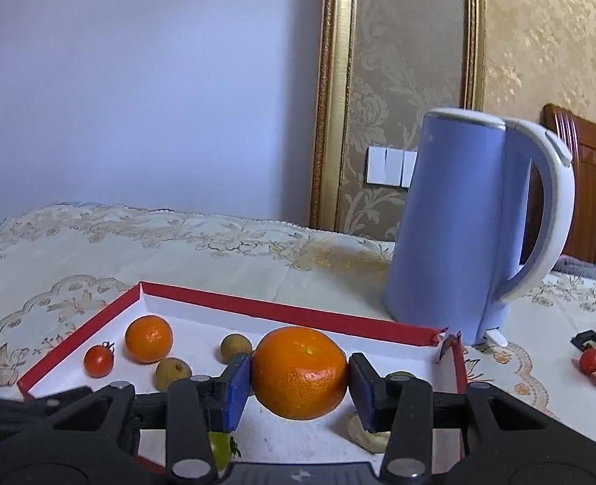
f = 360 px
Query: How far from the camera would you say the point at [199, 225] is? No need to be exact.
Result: 0.65m from the camera.
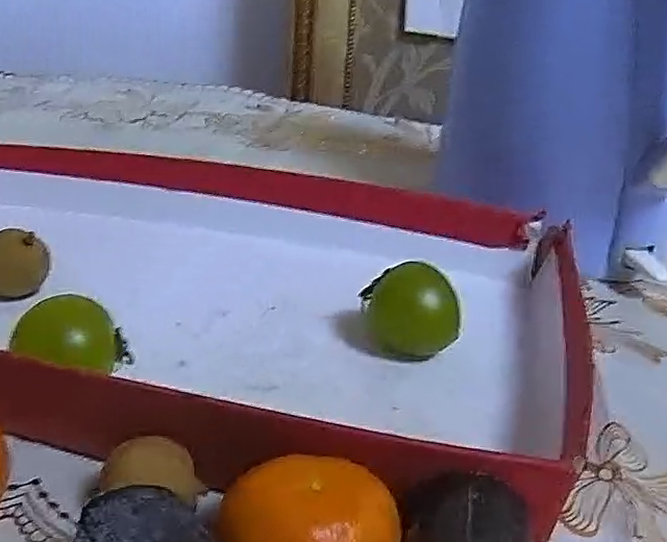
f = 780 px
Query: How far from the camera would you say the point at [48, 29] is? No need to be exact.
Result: 0.98m from the camera.
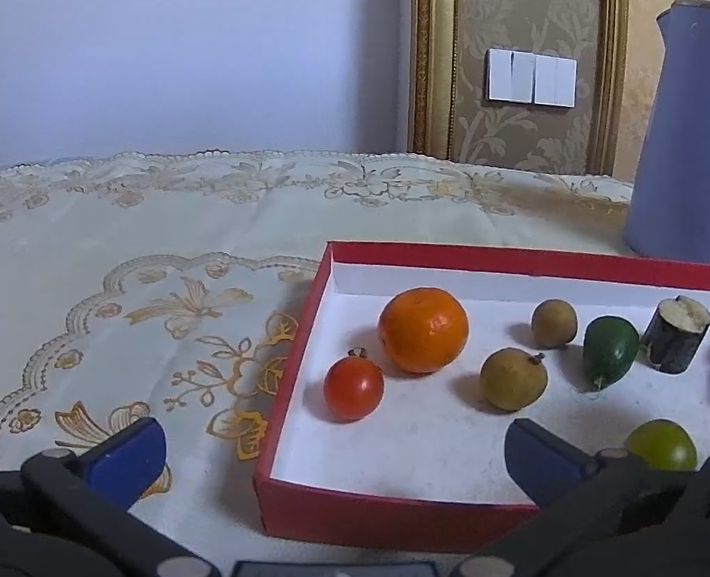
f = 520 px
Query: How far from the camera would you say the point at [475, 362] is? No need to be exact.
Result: 0.26m from the camera.
